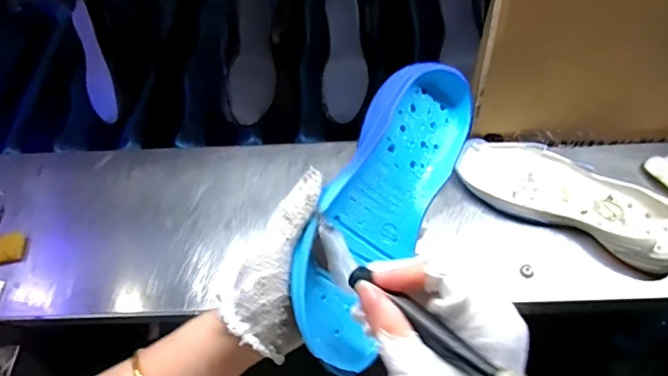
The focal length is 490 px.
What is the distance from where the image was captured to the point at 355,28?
2.573 ft

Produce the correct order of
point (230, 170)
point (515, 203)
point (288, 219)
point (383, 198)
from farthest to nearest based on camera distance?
point (230, 170)
point (515, 203)
point (383, 198)
point (288, 219)

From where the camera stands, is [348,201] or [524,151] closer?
[348,201]

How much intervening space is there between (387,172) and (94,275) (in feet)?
1.471

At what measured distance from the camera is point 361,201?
0.362 m

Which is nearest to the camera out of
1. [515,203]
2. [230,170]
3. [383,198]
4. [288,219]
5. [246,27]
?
[288,219]

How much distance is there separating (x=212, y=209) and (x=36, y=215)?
0.788 feet

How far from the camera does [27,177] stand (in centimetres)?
70.2

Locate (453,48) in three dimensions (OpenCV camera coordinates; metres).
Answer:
(0.198, -0.232, 0.790)

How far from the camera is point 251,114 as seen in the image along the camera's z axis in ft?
2.455

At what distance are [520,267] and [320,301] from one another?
34.2 centimetres

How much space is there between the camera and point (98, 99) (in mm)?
817

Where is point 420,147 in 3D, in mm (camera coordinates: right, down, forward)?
(70, -32, 386)

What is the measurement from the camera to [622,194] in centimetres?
59.0

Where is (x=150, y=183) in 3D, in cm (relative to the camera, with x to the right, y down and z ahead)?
(-25.5, -0.7, 69.0)

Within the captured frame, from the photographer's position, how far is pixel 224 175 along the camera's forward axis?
683 mm

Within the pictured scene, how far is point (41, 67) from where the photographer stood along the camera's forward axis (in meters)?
0.913

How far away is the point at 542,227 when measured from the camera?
605 mm

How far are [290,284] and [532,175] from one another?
0.413 meters

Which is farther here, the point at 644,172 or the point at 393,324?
the point at 644,172

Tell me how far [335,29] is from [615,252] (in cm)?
52.4

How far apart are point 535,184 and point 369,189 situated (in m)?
0.341

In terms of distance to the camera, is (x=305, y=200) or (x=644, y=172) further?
(x=644, y=172)
